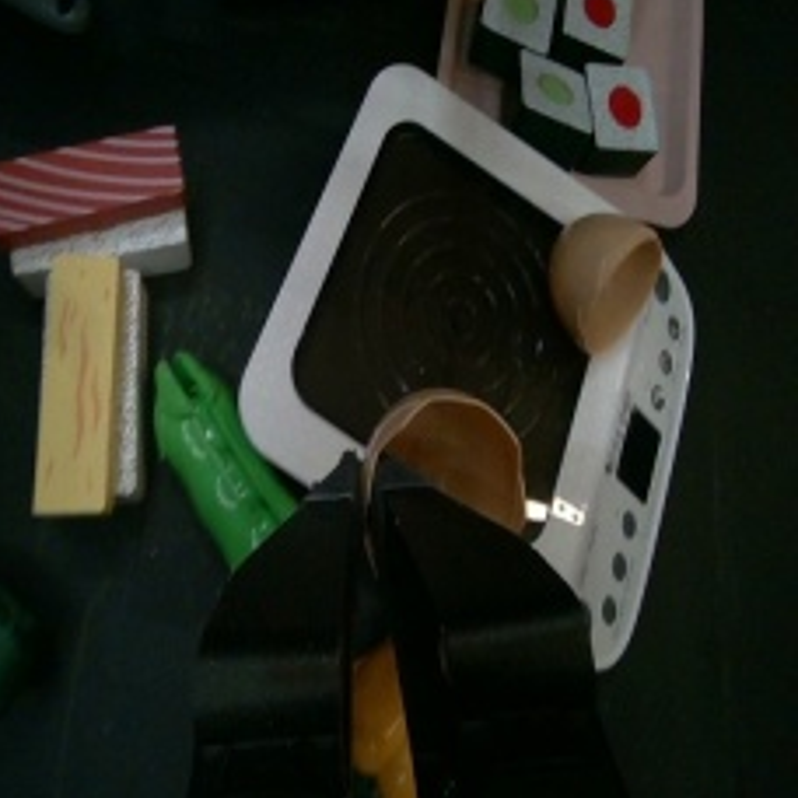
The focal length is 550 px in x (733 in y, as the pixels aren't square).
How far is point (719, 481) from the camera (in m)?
0.259
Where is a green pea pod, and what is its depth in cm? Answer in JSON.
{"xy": [197, 428], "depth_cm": 19.7}
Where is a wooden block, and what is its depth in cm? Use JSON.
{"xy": [82, 351], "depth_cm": 19.5}
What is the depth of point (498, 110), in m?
0.278
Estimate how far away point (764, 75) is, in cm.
31.0
